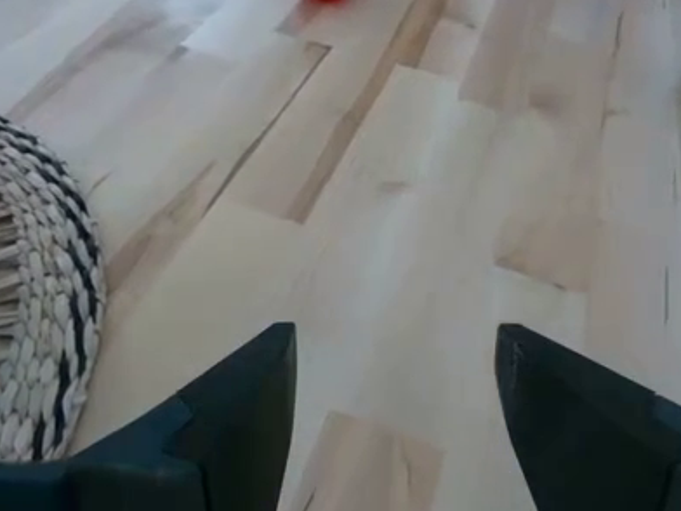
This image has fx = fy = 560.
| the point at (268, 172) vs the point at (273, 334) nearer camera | The point at (273, 334) |
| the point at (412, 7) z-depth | 40.2 cm |
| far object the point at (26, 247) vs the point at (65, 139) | The point at (65, 139) |
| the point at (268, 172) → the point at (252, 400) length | 21.5 cm |
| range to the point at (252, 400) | 7.4 cm |
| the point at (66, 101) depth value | 30.3 cm |
